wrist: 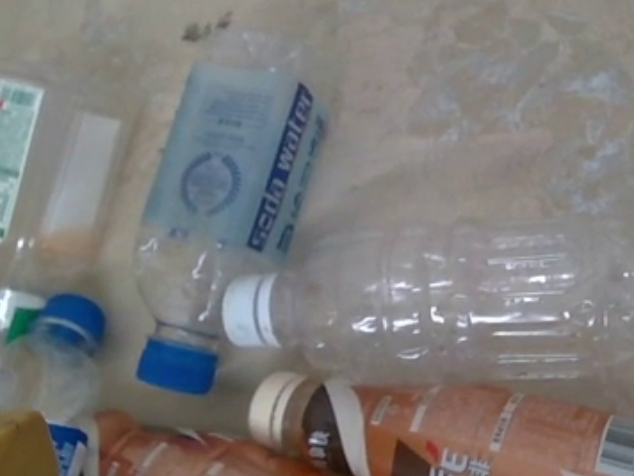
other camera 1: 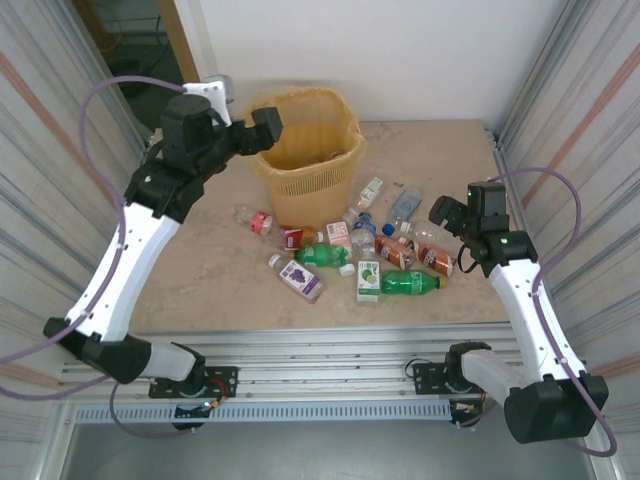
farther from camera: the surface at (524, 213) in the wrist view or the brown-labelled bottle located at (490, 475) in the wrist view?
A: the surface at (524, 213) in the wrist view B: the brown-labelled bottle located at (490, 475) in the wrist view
A
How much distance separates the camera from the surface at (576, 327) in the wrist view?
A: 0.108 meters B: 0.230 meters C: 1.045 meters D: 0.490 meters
B
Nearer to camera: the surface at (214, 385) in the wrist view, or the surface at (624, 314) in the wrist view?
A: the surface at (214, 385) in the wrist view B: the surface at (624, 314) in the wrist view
B
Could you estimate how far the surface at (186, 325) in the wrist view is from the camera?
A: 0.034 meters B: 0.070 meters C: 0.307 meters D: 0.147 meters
C
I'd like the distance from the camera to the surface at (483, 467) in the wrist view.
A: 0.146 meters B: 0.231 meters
B
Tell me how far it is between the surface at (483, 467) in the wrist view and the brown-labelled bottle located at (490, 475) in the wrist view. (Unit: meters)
0.003 meters
